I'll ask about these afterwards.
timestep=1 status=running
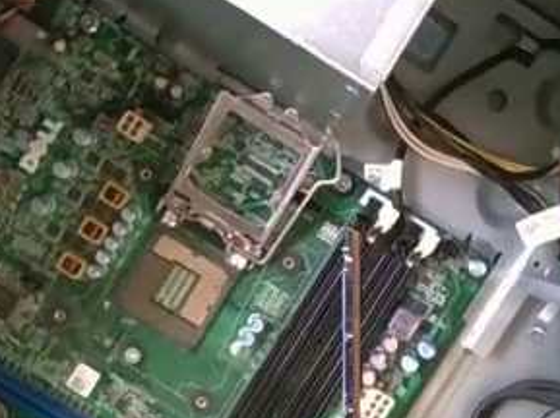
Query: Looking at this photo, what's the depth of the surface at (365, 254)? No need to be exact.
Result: It's roughly 13 in from the lens.
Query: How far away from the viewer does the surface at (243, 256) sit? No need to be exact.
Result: Depth: 14 in.
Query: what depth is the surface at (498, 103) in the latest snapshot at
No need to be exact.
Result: About 14 in from the camera.
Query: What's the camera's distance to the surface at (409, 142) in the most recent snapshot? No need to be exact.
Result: 13 in, roughly.
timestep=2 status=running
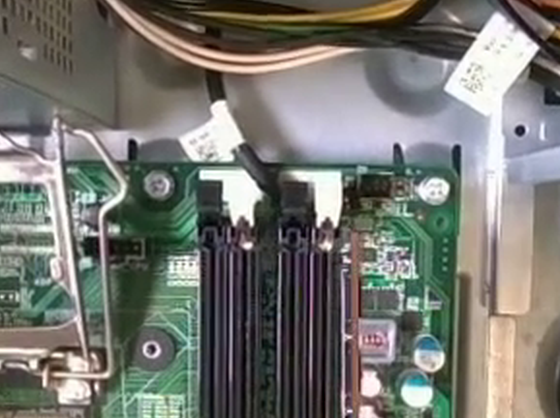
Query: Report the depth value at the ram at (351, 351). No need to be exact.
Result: I'd estimate 8 in.
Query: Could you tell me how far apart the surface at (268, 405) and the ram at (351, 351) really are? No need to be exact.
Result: Close to 1 in.
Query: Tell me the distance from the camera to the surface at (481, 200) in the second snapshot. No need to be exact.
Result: Close to 8 in.
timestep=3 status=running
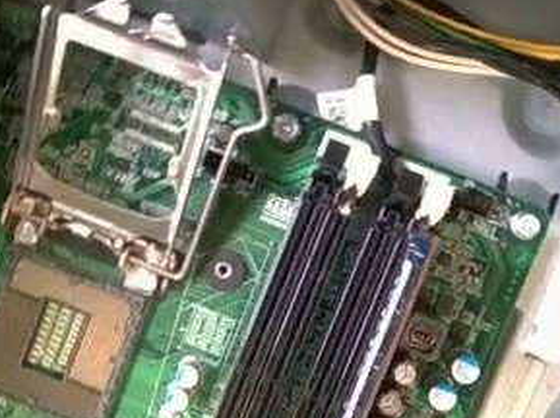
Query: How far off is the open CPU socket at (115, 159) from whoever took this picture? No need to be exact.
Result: Depth: 9 in.
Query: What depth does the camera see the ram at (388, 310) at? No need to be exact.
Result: It's roughly 8 in from the lens.
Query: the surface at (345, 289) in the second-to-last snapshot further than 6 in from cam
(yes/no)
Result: yes
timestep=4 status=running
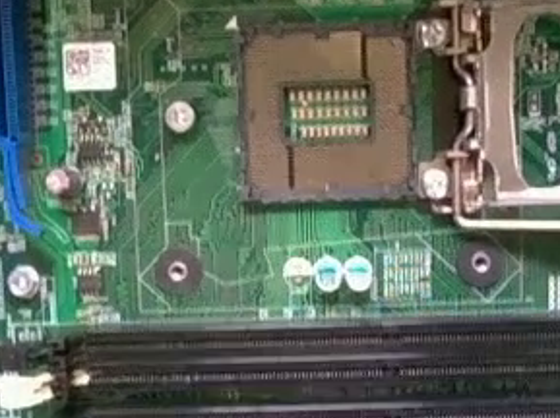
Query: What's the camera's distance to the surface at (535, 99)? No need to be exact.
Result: I'd estimate 7 in.
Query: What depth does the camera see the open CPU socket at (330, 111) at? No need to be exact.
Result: Its depth is about 7 in.
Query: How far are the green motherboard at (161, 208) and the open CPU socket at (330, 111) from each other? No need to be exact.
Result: ~2 in
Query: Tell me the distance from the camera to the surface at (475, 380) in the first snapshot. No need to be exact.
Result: Estimated at 14 in.
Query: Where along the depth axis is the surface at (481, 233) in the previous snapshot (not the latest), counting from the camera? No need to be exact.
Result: Looks like 8 in.
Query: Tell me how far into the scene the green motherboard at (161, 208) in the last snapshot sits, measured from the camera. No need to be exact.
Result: 7 in or so.
